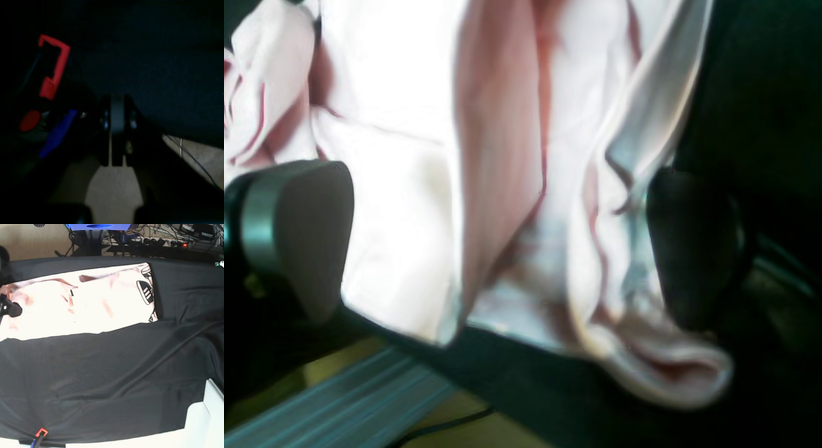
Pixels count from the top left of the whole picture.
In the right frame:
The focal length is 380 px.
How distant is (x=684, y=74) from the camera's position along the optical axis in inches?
3.63

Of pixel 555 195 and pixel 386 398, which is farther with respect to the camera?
pixel 386 398

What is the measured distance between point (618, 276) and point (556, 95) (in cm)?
5.3

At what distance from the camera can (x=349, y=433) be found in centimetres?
32.3

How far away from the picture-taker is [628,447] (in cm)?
15.0

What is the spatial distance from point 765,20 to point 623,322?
0.080 metres

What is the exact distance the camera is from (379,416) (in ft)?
1.120

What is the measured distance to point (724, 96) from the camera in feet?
0.324

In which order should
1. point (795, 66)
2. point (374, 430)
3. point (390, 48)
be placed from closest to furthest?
1. point (795, 66)
2. point (390, 48)
3. point (374, 430)

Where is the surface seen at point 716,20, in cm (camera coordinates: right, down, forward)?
(4.7, -5.0, 9.5)

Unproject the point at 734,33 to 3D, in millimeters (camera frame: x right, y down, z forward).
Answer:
(51, -46, 94)

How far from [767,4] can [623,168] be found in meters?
0.047

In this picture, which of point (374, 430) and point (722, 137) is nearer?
point (722, 137)

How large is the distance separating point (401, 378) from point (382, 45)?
1.048 ft

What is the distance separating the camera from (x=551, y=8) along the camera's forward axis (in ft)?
0.328

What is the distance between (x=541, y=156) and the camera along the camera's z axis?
0.113m

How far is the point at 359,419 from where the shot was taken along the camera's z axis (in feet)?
1.081

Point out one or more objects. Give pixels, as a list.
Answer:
- pink T-shirt [469,146]
